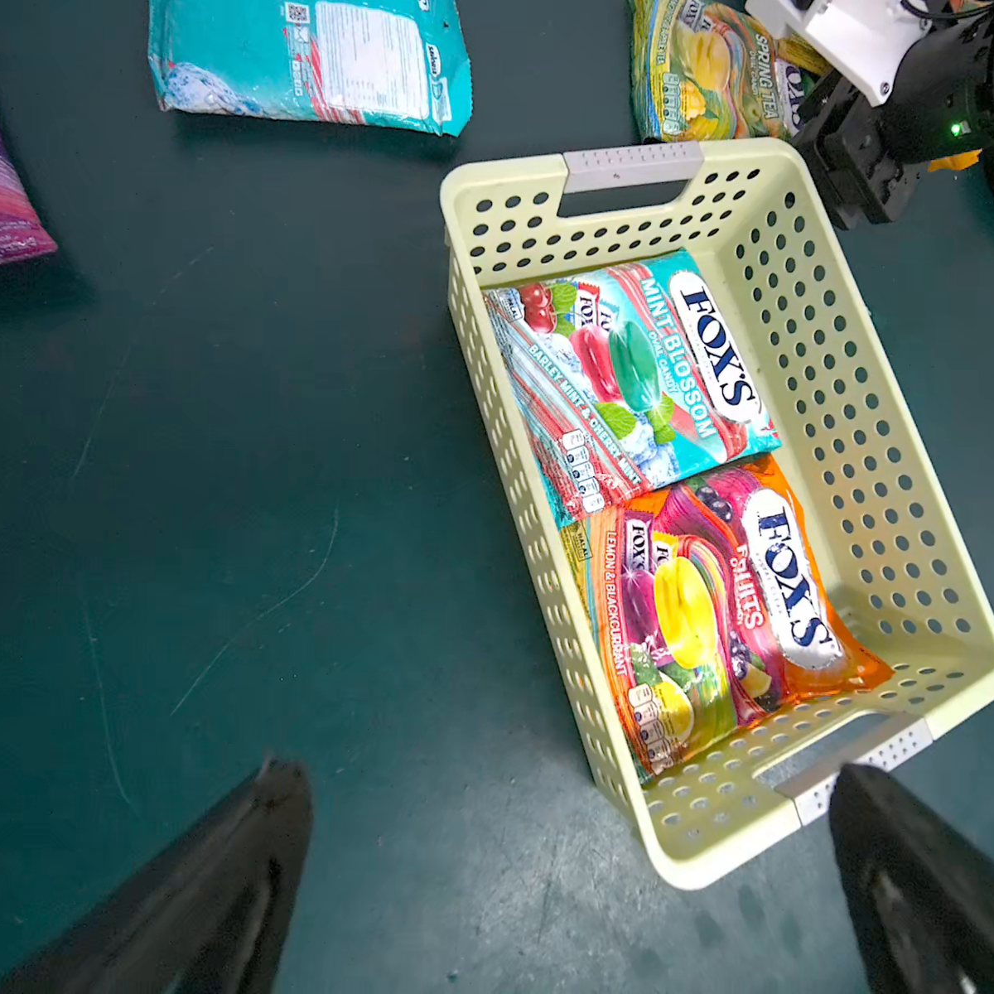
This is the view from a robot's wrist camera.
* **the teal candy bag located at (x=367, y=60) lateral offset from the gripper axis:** 116 mm left.
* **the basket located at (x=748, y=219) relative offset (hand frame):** 112 mm right; 68 mm up; 319 mm forward.
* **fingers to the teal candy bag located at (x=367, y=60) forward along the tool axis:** 322 mm.
